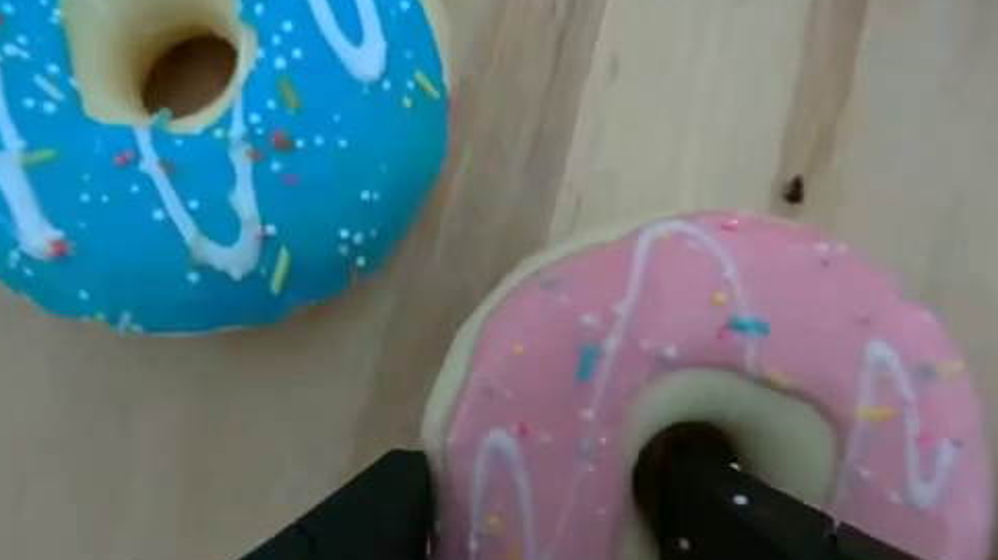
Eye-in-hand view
For alignment with the pink donut at x=720, y=430, what lateral step should the arm take?
right by 2.4 cm
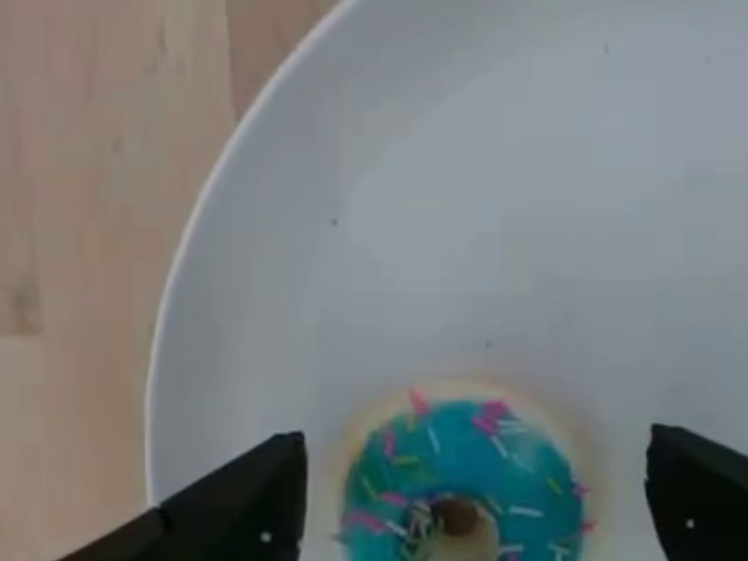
For alignment with the tiny blue donut at x=456, y=521, what lateral step should the arm take?
left by 0.3 cm
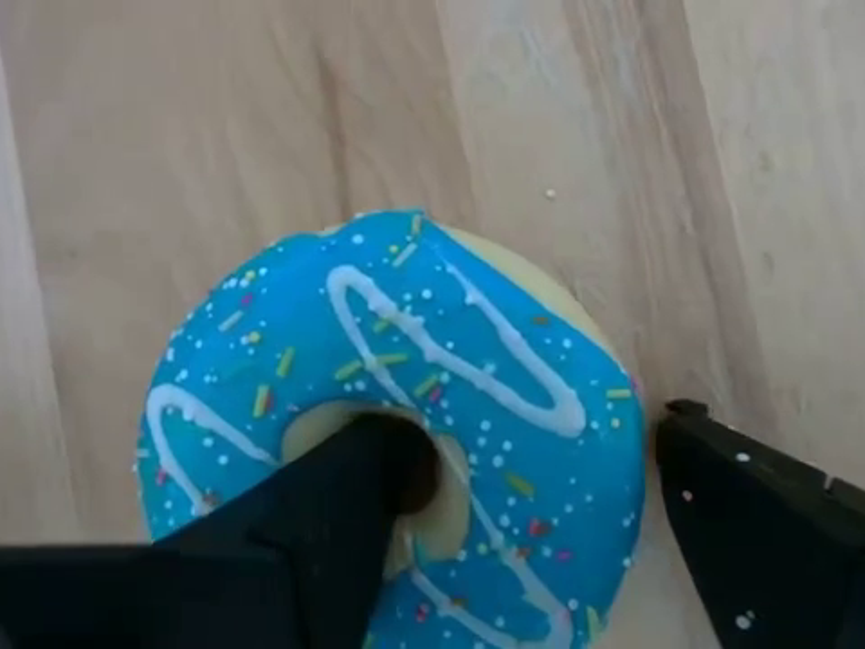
For alignment with the sprinkled donut at x=514, y=424, what lateral step should the arm take?
left by 0.5 cm
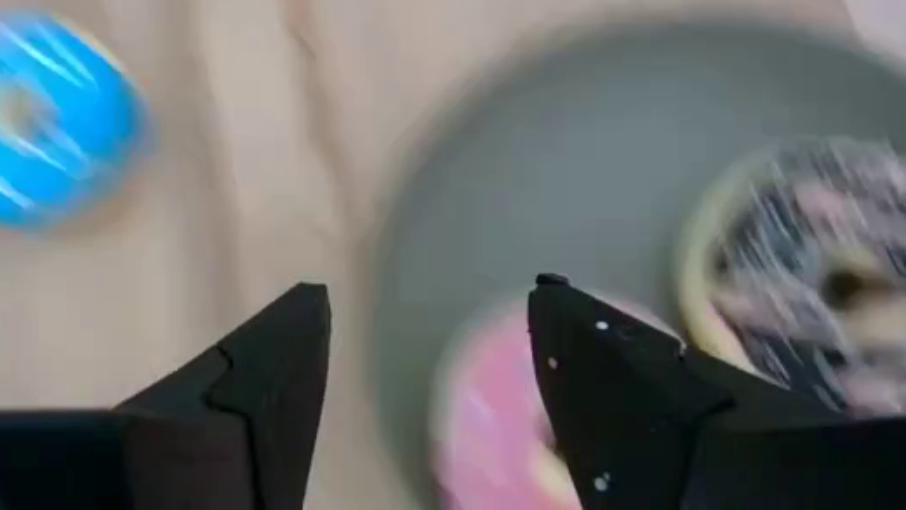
For alignment with the pink donut at x=492, y=423, what lateral step should the arm take?
right by 2.3 cm
